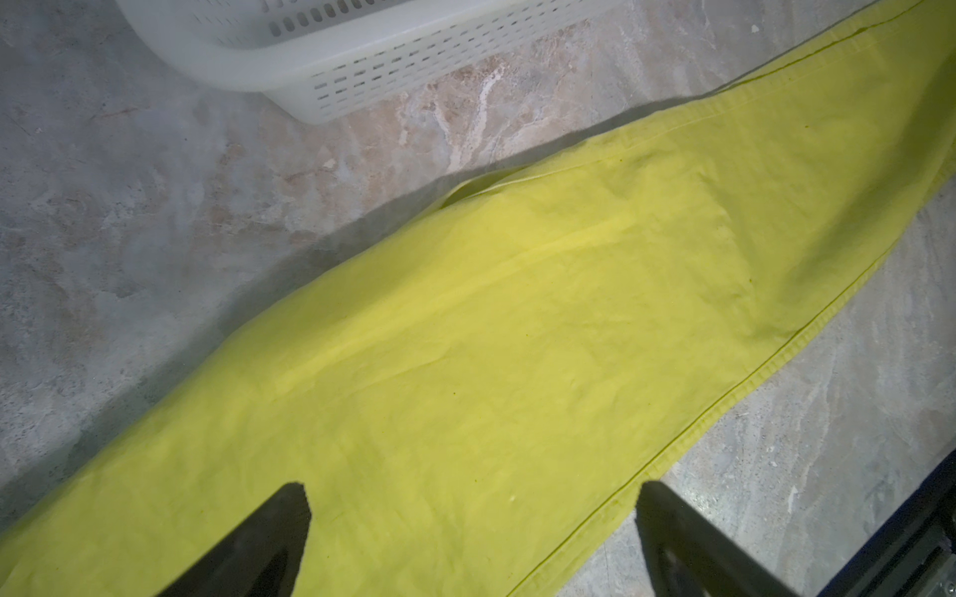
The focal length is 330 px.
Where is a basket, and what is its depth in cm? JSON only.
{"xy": [335, 56], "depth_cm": 13.5}
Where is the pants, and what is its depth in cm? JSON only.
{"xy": [517, 337], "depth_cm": 24.5}
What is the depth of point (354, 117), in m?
0.232
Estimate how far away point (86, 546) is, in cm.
19.4
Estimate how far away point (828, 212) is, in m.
0.314
